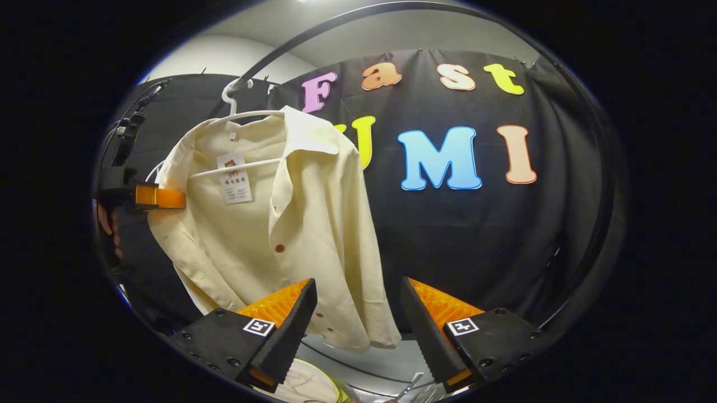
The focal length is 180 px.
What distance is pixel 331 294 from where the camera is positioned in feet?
0.770

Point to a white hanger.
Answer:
[246, 115]

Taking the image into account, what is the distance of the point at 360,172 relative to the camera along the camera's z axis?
25.1cm

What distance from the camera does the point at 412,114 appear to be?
68.2 cm

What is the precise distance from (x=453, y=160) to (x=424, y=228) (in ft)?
1.138

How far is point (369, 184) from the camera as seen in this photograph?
2.575 feet

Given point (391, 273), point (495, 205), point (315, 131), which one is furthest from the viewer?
point (391, 273)

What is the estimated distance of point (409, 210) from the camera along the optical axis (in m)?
0.732

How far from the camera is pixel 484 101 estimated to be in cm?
53.3

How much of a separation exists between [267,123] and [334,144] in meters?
0.114

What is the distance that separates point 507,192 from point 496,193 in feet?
0.192

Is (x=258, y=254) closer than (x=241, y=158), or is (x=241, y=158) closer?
(x=241, y=158)

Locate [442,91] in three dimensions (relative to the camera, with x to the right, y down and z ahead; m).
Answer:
(0.383, -0.607, 0.608)

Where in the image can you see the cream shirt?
(269,224)

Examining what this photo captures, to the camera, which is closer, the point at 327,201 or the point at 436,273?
the point at 327,201

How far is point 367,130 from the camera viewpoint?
769 mm

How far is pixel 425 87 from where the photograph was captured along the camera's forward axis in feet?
2.086

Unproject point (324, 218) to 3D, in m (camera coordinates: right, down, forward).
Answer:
(-0.047, 0.018, 0.228)

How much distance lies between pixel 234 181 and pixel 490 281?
1019mm
